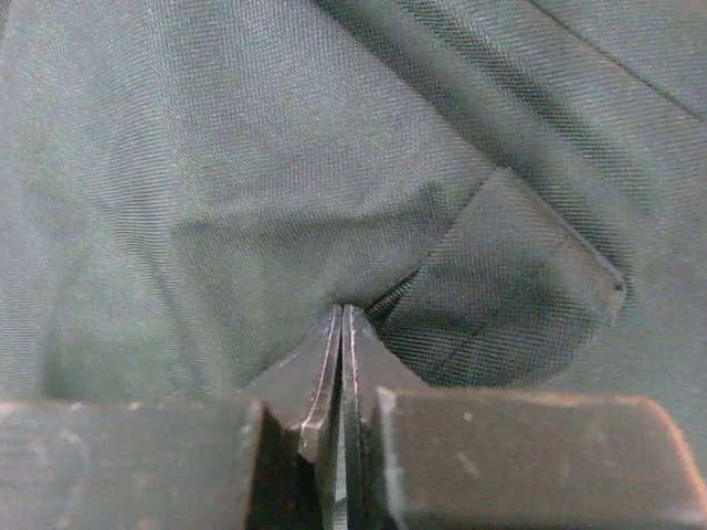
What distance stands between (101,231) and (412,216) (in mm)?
108

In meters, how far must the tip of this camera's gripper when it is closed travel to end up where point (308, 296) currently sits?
0.009

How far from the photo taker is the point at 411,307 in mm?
141

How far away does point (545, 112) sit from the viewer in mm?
126

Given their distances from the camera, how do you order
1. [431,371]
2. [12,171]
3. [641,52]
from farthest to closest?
[12,171] → [431,371] → [641,52]

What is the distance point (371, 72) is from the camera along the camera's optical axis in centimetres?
12.9

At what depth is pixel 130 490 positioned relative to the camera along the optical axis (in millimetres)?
31

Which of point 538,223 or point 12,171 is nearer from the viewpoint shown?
point 538,223

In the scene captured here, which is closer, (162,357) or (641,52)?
(641,52)

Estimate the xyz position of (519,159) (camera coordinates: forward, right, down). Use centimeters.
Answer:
(13.2, 4.6, -2.9)

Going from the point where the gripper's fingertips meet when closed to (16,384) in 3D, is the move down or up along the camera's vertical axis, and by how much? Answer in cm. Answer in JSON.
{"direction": "down", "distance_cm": 3.4}

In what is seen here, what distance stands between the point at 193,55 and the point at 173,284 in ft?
0.239

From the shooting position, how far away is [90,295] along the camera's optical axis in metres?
0.174

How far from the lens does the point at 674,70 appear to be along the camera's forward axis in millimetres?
119

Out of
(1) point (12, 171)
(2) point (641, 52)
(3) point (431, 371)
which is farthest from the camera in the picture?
(1) point (12, 171)

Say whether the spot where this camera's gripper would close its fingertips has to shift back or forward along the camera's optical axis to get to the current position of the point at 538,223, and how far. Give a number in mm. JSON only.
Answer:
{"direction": "back", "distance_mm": 22}

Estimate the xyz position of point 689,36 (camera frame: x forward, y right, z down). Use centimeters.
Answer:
(11.6, 8.2, -5.6)

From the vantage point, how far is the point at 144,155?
0.476ft

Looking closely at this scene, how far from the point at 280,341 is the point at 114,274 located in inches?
2.56

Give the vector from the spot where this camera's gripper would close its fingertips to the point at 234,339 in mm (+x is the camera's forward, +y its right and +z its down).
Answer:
(15, -32, 9)

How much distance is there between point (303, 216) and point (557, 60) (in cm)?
7.9

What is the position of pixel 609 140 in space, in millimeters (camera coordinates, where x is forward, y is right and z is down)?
(124, 66, -32)

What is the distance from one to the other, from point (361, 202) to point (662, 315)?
0.098 metres

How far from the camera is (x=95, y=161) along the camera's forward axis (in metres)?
0.153

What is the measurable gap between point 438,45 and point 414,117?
0.76 inches

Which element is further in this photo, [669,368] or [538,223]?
[669,368]

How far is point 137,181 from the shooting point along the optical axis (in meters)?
0.149
